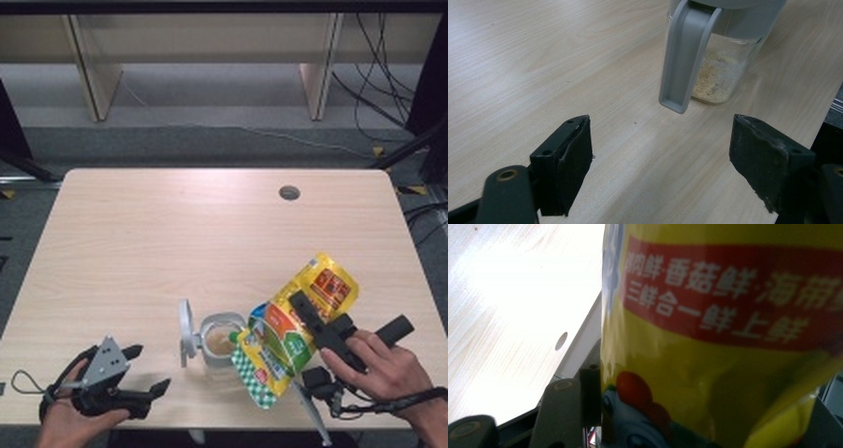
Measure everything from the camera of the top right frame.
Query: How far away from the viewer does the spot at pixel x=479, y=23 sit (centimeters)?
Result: 25.5 cm
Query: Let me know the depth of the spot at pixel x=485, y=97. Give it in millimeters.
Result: 182 mm
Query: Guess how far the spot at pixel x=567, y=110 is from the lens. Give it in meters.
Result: 0.176 m
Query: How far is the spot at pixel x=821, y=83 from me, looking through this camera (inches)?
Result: 8.1 in
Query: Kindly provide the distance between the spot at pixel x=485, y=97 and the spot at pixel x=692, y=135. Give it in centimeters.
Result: 18.8 cm
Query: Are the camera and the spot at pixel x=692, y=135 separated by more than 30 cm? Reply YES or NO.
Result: NO
